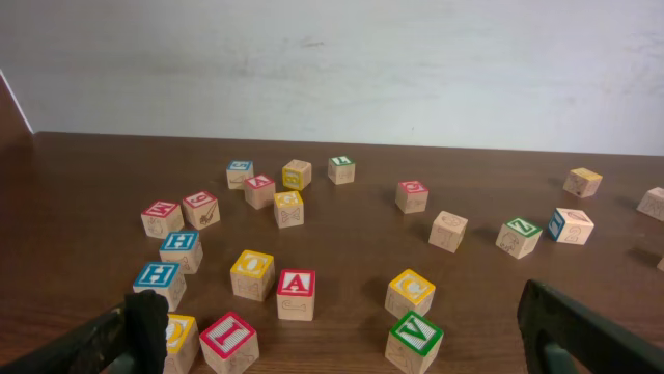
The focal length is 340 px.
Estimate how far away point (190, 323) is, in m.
0.247
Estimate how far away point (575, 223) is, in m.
0.380
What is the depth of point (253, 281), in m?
0.295
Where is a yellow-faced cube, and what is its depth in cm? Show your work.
Location: (411, 290)
Edge pixels: (396, 316), (422, 277)
Size in the image = sqrt((422 - 396)**2 + (316 - 277)**2) = 47 px
Actual size ~ 4.1 cm
Depth = focal length * actual size / size in the image = 340 * 4.1 / 47 = 29.7 cm
